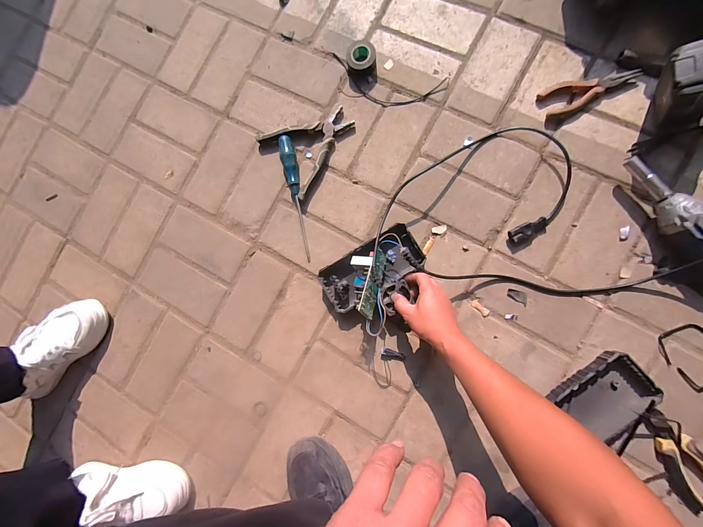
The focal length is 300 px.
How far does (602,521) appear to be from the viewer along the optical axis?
23.6 centimetres

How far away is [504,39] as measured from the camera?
551 millimetres

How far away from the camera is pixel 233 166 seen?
62.1 centimetres

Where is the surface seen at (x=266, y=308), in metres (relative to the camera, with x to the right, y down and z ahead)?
(-0.166, 0.089, 0.592)

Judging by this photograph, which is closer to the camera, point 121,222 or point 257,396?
point 257,396

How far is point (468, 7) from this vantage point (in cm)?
57.2

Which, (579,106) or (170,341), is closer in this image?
(579,106)

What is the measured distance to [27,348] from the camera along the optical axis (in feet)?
1.88

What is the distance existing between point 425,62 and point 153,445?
3.023 feet

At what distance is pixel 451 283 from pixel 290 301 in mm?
301

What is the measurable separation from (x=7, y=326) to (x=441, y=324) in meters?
0.93

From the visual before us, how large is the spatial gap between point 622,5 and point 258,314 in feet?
2.79

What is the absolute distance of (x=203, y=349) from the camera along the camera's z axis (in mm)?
600

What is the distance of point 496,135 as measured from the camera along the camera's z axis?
545 millimetres

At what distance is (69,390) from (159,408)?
8.37 inches

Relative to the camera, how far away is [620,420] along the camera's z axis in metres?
0.46

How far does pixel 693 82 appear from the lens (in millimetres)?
406

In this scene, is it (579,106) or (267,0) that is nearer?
(579,106)

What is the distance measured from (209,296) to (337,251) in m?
0.28

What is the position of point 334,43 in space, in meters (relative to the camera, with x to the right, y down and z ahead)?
(-0.034, -0.439, 0.605)

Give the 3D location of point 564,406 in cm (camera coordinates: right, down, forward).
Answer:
(34.2, 23.1, 48.6)
